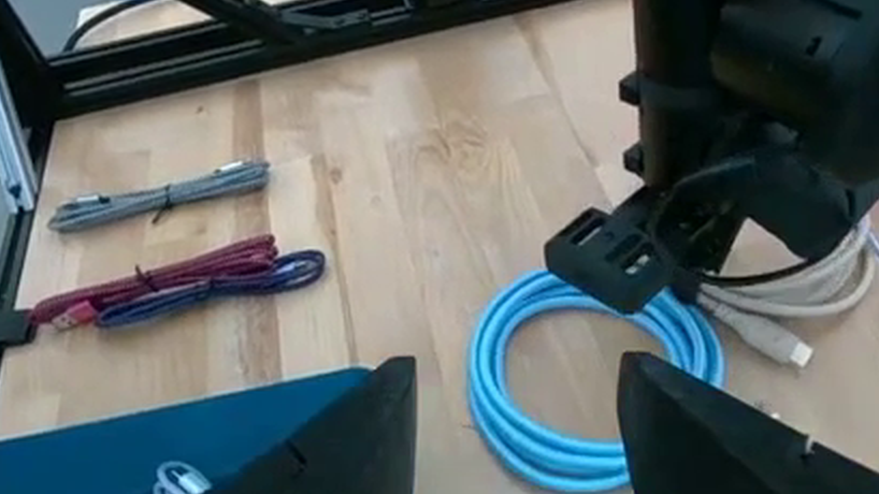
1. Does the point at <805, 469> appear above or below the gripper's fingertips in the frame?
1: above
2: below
2: below
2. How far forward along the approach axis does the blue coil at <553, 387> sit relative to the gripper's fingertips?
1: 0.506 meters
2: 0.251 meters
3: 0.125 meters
2: 0.251 meters
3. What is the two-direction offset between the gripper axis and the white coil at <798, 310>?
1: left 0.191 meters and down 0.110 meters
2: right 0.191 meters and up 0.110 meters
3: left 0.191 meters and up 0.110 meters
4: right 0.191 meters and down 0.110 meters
4: right 0.191 meters and down 0.110 meters
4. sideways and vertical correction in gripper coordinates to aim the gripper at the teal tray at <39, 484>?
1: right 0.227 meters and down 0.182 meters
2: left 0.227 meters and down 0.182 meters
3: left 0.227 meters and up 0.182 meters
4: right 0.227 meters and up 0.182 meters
2: left 0.227 meters and down 0.182 meters
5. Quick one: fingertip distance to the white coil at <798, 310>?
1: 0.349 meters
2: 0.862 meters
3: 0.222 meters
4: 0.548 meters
1: 0.349 meters
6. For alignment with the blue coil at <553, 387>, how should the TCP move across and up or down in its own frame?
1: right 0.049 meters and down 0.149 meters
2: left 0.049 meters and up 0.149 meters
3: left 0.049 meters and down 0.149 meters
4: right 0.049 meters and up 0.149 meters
1: right 0.049 meters and down 0.149 meters
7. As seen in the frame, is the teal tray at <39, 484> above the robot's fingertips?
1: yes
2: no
2: no
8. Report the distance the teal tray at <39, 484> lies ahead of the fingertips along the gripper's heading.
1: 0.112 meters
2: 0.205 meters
2: 0.205 meters
